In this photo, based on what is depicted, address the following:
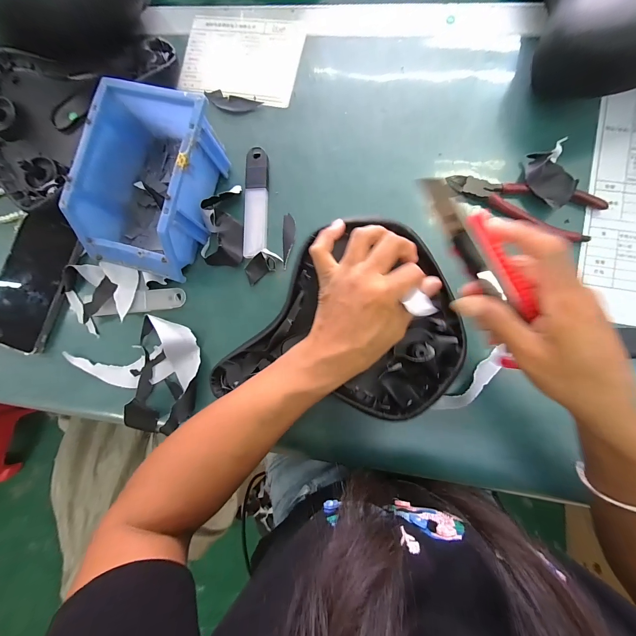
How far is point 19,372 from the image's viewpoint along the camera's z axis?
1.199 ft

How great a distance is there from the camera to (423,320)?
0.863 feet

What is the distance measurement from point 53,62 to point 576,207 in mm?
592

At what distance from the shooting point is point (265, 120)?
1.163 feet

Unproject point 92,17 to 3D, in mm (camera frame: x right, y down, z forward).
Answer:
(-229, -304, 295)

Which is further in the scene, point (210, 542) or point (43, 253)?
point (210, 542)

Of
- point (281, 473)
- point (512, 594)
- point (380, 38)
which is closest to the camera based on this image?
point (512, 594)

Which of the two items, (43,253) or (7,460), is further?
(7,460)

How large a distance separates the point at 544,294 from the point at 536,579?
6.18 inches

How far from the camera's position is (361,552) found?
157mm

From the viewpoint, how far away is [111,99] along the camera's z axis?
305mm

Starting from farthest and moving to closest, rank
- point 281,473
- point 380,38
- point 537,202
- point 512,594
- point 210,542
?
point 210,542 → point 281,473 → point 380,38 → point 537,202 → point 512,594

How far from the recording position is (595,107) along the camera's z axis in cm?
31.7

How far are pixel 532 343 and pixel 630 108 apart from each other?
33.2 centimetres

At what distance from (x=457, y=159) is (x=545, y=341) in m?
0.24

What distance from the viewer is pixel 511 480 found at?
297 millimetres

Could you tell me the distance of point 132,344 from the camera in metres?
0.35

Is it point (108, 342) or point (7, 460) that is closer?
point (108, 342)

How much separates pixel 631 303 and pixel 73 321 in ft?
2.15

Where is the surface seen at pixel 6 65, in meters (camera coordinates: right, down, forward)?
(-0.356, -0.288, 0.331)

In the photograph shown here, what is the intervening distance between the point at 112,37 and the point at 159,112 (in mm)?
101

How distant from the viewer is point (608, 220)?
0.998 ft

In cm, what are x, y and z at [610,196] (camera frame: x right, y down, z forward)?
(30.8, -12.8, 30.6)
